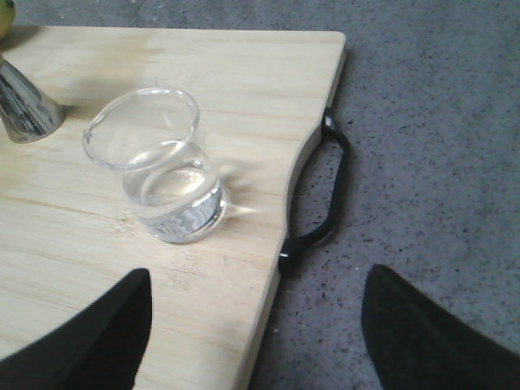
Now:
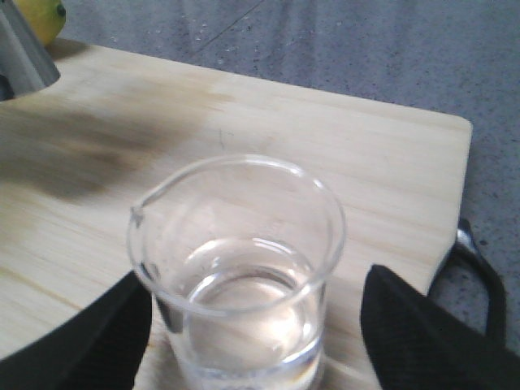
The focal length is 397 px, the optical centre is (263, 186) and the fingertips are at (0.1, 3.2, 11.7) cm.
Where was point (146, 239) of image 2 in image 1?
[97, 149]
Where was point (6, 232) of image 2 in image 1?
[14, 177]
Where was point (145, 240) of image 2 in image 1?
[96, 149]
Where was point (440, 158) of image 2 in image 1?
[317, 68]
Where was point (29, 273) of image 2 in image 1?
[40, 198]
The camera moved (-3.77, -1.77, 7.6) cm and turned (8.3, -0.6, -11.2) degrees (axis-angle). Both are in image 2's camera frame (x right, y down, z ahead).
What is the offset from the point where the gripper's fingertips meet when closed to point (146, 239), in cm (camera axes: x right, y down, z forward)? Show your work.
In image 1: (97, 149)
Lens distortion: small
Corrected for the turn = (97, 149) rotated by (-8.3, 0.6, 11.2) degrees = (108, 176)
Disparity in y = 176 - 239 = -63 px
Pixels from centre = 176 - 186 = -10 px
Depth = (focal length * move down - pixels from centre * move ahead) / disparity = (397 * (-1.77) - (-10) * 7.6) / (-63) = (-702.69 - (-76)) / (-63) = -626.69 / (-63) = 9.9 cm
Right of the camera = (x - centre x) * depth / focal length = (146 - 263) * 9.9 / 397 = -2.9 cm
Down from the camera = (y - centre y) * depth / focal length = (239 - 186) * 9.9 / 397 = 1.3 cm
Offset = (right, down, depth) - fingertips = (-2.9, 1.3, 9.9) - (0.1, 3.2, 11.7) = (-3.0, -1.9, -1.8) cm
Is that point where the fingertips would close? no
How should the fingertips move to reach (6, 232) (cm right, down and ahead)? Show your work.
In image 1: (14, 177)
Lens distortion: small
Corrected for the turn = (14, 177) rotated by (-8.3, 0.6, 11.2) degrees = (21, 187)
Disparity in y = 187 - 232 = -45 px
Pixels from centre = 187 - 186 = 1 px
Depth = (focal length * move down - pixels from centre * move ahead) / disparity = (397 * (-1.77) - 1 * 7.6) / (-45) = (-702.69 - 7.6) / (-45) = -710.29 / (-45) = 15.8 cm
Right of the camera = (x - centre x) * depth / focal length = (6 - 263) * 15.8 / 397 = -10.2 cm
Down from the camera = (y - centre y) * depth / focal length = (232 - 186) * 15.8 / 397 = 1.8 cm
Offset = (right, down, depth) - fingertips = (-10.2, 1.8, 15.8) - (0.1, 3.2, 11.7) = (-10.3, -1.4, 4.1) cm
Is that point where the fingertips would close? no
